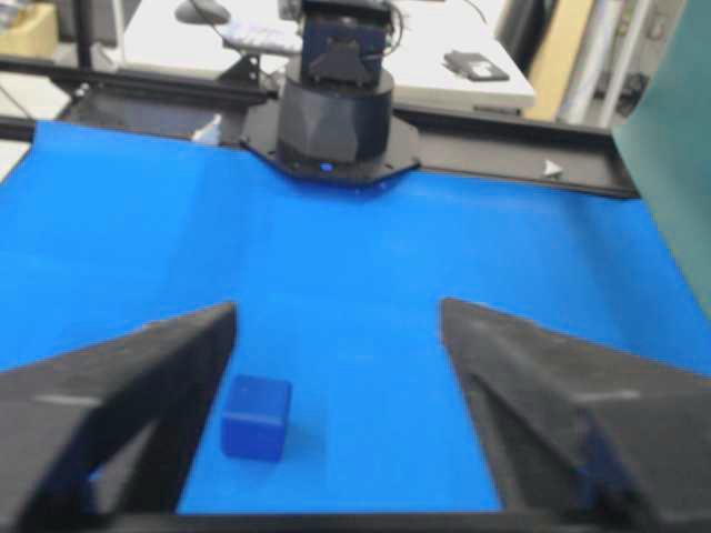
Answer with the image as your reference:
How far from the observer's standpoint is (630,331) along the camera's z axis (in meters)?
0.65

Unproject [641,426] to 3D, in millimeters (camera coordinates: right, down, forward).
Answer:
(32, 17, 80)

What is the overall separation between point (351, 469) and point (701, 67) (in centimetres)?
58.8

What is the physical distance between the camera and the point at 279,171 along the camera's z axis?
771mm

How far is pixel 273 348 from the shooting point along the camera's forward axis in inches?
22.33

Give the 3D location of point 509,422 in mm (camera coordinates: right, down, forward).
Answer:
(28, 26, 127)

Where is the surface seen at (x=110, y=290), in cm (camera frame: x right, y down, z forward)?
(-19.7, 1.2, 58.8)

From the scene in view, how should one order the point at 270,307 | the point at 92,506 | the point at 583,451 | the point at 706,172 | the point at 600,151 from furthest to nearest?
the point at 600,151 > the point at 706,172 > the point at 270,307 > the point at 92,506 > the point at 583,451

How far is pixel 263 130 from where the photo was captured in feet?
2.65

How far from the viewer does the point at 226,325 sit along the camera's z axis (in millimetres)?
149

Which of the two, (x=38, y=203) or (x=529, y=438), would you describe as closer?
(x=529, y=438)

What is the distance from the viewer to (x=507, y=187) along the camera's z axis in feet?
2.65

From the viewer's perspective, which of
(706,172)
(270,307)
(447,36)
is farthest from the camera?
(447,36)

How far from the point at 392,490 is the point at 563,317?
0.26 meters

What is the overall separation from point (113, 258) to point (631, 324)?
46.3cm

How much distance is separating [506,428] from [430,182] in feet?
2.23

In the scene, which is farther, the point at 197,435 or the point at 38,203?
the point at 38,203

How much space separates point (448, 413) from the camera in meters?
0.54

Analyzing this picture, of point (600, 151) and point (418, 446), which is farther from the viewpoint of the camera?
point (600, 151)

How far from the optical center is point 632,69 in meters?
2.80

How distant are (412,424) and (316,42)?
421mm

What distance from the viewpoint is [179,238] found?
660mm

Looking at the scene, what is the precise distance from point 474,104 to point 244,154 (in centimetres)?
51.0
